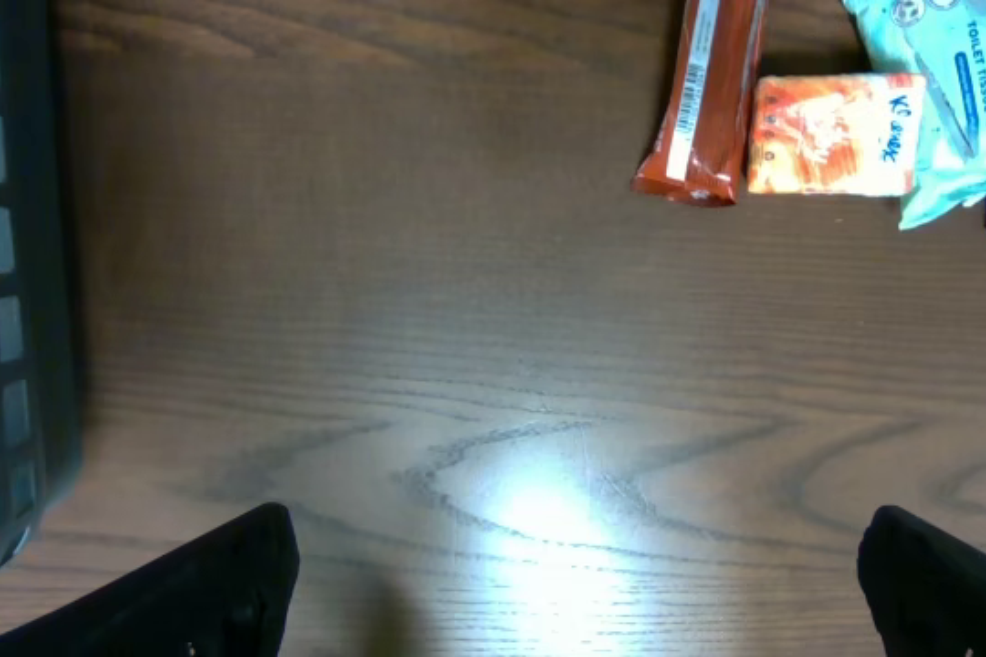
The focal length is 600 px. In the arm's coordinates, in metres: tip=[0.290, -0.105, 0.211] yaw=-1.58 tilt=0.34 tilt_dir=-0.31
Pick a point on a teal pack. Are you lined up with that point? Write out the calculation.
Teal pack: pixel (946, 39)
Going straight down, the gripper lands at: (531, 336)
Gap right in the image ≈ 0.184 m
Gap up in the image ≈ 0.142 m
Image right, in the arm's axes = (cos(yaw), sin(yaw)) = (cos(-1.58), sin(-1.58)) = (-0.009, -1.000)
Image up, in the arm's axes = (-sin(yaw), cos(yaw)) = (1.000, -0.009)
Move = gap right × image right + gap up × image up = 0.184 × (-0.009, -1.000) + 0.142 × (1.000, -0.009) = (0.140, -0.185) m
Goal = tip + move = (0.290, -0.105) + (0.140, -0.185) = (0.430, -0.290) m
Distance to move = √(0.140² + (-0.185)²) = 0.232 m
Lined up (within 0.02 m)? 0.232 ≥ 0.02, so no
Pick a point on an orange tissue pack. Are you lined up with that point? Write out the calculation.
Orange tissue pack: pixel (837, 121)
Going straight down, the gripper lands at: (531, 336)
Gap right in the image ≈ 0.141 m
Gap up in the image ≈ 0.107 m
Image right, in the arm's axes = (cos(yaw), sin(yaw)) = (cos(-1.58), sin(-1.58)) = (-0.009, -1.000)
Image up, in the arm's axes = (-sin(yaw), cos(yaw)) = (1.000, -0.009)
Move = gap right × image right + gap up × image up = 0.141 × (-0.009, -1.000) + 0.107 × (1.000, -0.009) = (0.106, -0.142) m
Goal = tip + move = (0.290, -0.105) + (0.106, -0.142) = (0.396, -0.247) m
Distance to move = √(0.106² + (-0.142)²) = 0.177 m
Lined up (within 0.02 m)? 0.177 ≥ 0.02, so no
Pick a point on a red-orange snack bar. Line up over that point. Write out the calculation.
Red-orange snack bar: pixel (691, 166)
Going straight down, the gripper lands at: (531, 336)
Gap right in the image ≈ 0.074 m
Gap up in the image ≈ 0.086 m
Image right, in the arm's axes = (cos(yaw), sin(yaw)) = (cos(-1.58), sin(-1.58)) = (-0.009, -1.000)
Image up, in the arm's axes = (-sin(yaw), cos(yaw)) = (1.000, -0.009)
Move = gap right × image right + gap up × image up = 0.074 × (-0.009, -1.000) + 0.086 × (1.000, -0.009) = (0.085, -0.075) m
Goal = tip + move = (0.290, -0.105) + (0.085, -0.075) = (0.375, -0.180) m
Distance to move = √(0.085² + (-0.075)²) = 0.113 m
Lined up before moving (within 0.02 m)? 0.113 ≥ 0.02, so no
